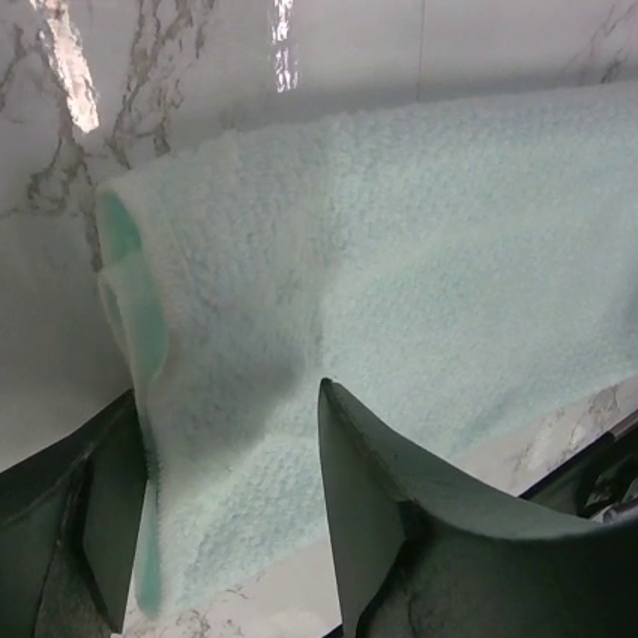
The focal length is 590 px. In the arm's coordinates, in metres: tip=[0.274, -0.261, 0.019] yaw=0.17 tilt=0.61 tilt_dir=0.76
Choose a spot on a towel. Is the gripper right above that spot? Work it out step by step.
Towel: at (424, 263)
Spot straight below the gripper: (230, 398)
Gap right in the image ~ 0.059 m
Gap up in the image ~ 0.025 m
Image right, in the arm's axes = (cos(yaw), sin(yaw)) = (cos(0.17), sin(0.17)) = (0.986, 0.169)
Image up, in the arm's axes = (-sin(yaw), cos(yaw)) = (-0.169, 0.986)
Move = gap right * image right + gap up * image up = 0.059 * (0.986, 0.169) + 0.025 * (-0.169, 0.986) = (0.054, 0.035) m
Goal = tip + move = (0.274, -0.261) + (0.054, 0.035) = (0.328, -0.226) m
Distance to move = sqrt(0.054**2 + 0.035**2) = 0.064 m
Lined up (within 0.02 m)? 0.064 >= 0.02, so no
